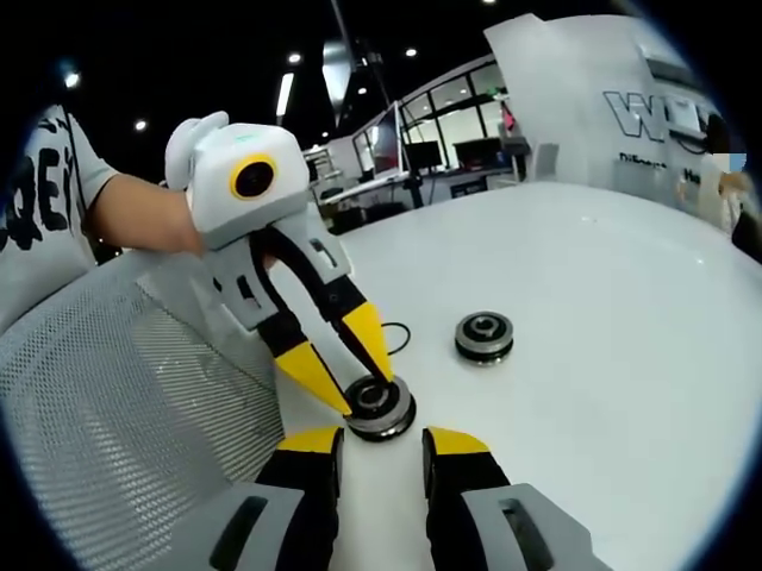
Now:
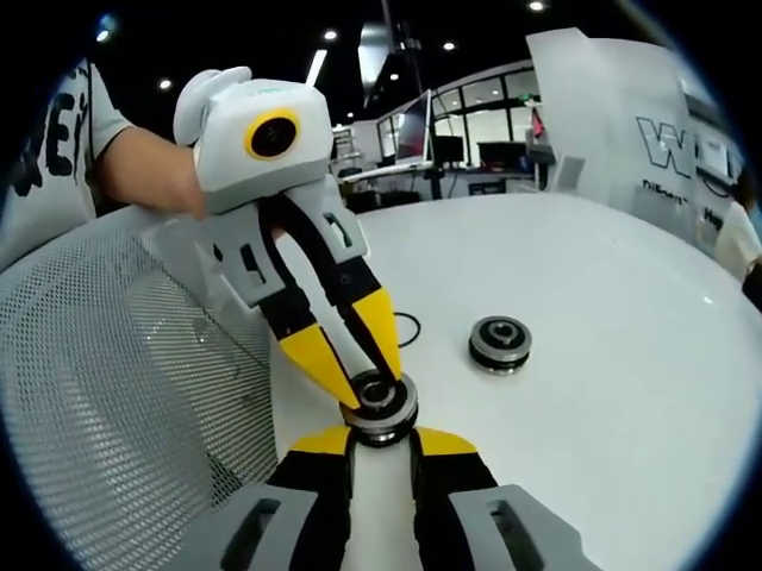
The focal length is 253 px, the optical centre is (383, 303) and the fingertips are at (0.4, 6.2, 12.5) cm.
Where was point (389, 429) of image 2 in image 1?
[385, 426]
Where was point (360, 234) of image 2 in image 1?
[343, 255]
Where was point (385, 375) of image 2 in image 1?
[378, 379]
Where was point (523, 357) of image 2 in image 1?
[507, 346]
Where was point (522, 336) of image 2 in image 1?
[503, 326]
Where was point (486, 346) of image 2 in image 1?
[469, 341]
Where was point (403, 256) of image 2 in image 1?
[388, 268]
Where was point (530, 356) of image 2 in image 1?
[514, 344]
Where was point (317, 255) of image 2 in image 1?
[307, 277]
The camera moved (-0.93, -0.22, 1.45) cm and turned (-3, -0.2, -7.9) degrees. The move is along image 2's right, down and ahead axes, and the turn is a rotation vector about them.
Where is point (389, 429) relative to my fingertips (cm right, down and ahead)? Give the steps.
Match in image 1: (385, 426)
Lens distortion: small
Corrected for the turn = (385, 426) rotated by (3, 0.2, 7.9) degrees = (370, 409)
Disparity in y = 409 - 429 = -20 px
Pixels from centre = 409 - 303 = 106 px
Depth = (focal length · move down - pixels from centre · move ahead) / disparity = (253 · (-0.22) - 106 · 1.45) / (-20) = (-55.66 - 153.7) / (-20) = -209.36 / (-20) = 10.5 cm
Right of the camera ≈ 0.3 cm
Down from the camera ≈ 5.7 cm
From the fingertips = (right, down, depth) - fingertips = (0.3, 5.7, 10.5) - (0.4, 6.2, 12.5) = (-0.1, -0.5, -2.0) cm
Between the fingers? yes
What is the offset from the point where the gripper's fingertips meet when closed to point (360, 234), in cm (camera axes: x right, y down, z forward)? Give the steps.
Match in image 1: (343, 255)
Lens distortion: small
Corrected for the turn = (343, 255) rotated by (3, 0.2, 7.9) degrees = (351, 236)
Disparity in x = 351 - 360 = -9 px, too small to triangulate
Depth by eye ≈ 13.9 cm
Right of the camera = (x - centre x) · depth / focal length = (360 - 383) · 13.9 / 253 = -1.3 cm
Down from the camera = (y - centre y) · depth / focal length = (234 - 303) · 13.9 / 253 = -3.8 cm
From the fingertips = (right, down, depth) - fingertips = (-1.3, -3.8, 13.9) - (0.4, 6.2, 12.5) = (-1.7, -10.0, 1.4) cm
Between the fingers? no
